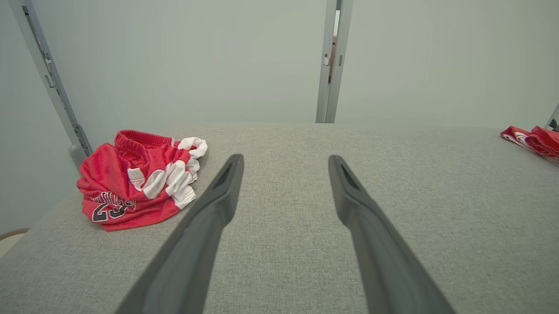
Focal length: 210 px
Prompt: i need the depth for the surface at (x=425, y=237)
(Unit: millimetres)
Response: approximately 241 mm

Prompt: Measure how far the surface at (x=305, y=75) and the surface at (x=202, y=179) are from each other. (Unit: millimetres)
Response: approximately 596 mm

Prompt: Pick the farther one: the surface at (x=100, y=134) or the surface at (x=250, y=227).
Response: the surface at (x=100, y=134)

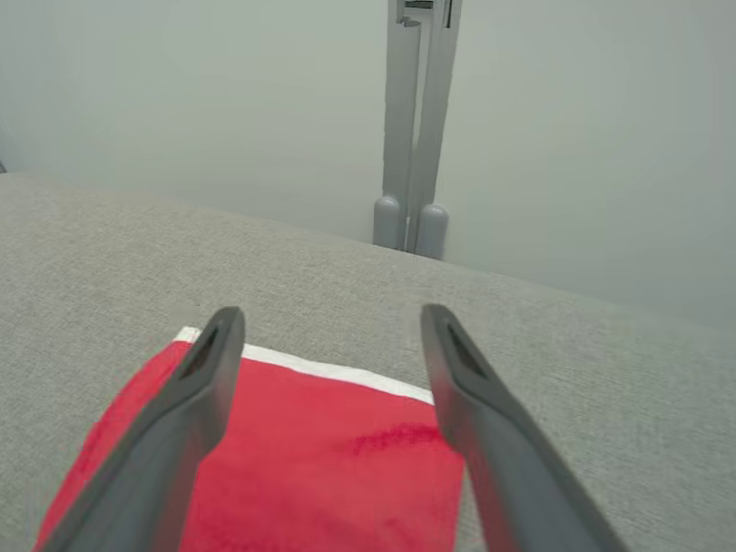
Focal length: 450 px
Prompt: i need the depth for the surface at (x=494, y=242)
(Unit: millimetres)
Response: approximately 673 mm

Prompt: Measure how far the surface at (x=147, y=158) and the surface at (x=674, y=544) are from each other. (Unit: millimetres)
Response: approximately 891 mm

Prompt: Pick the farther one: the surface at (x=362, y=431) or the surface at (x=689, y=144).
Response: the surface at (x=689, y=144)

